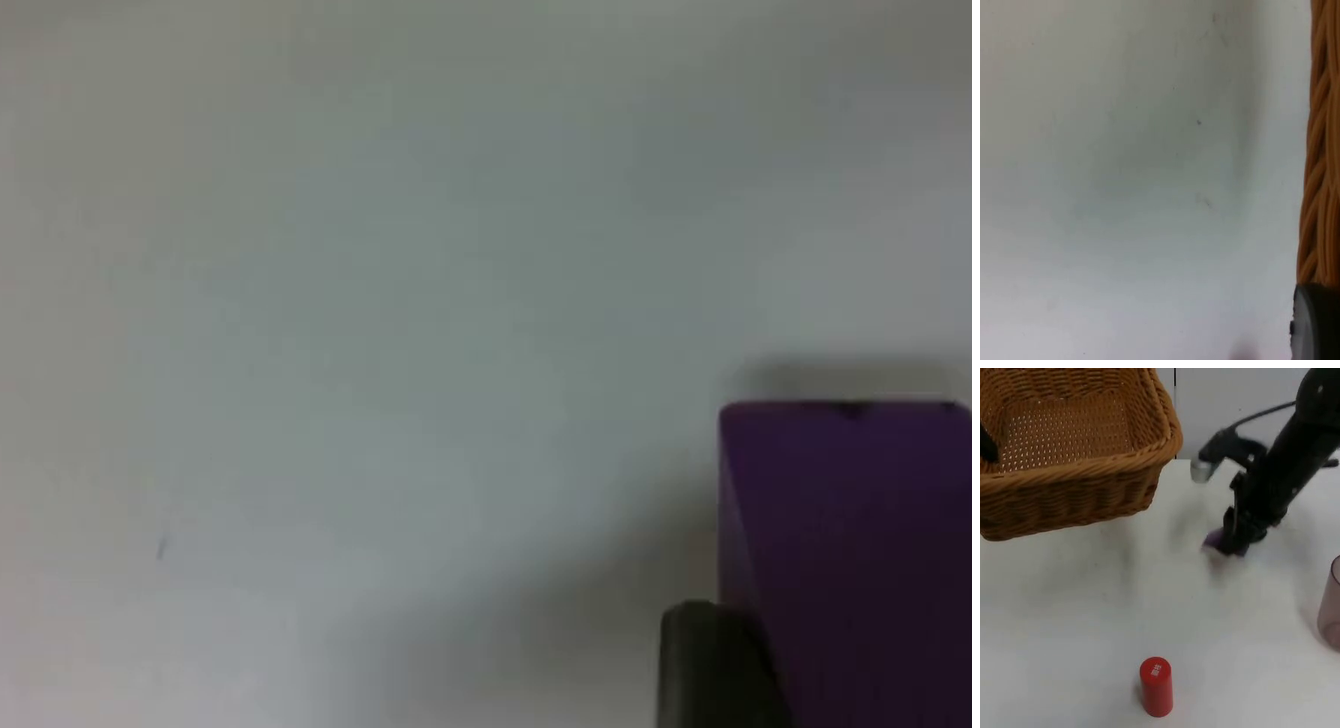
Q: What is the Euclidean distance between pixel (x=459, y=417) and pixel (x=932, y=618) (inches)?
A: 2.7 inches.
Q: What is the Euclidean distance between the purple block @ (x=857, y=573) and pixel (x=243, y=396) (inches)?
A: 3.4 inches.
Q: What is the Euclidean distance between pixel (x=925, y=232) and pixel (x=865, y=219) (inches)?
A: 0.3 inches.
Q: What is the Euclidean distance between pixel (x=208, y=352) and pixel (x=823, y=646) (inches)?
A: 3.6 inches.
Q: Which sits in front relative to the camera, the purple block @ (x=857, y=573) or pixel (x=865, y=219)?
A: The purple block @ (x=857, y=573).
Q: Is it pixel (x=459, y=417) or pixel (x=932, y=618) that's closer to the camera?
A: Pixel (x=932, y=618).
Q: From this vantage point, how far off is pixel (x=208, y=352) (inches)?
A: 6.0 inches.
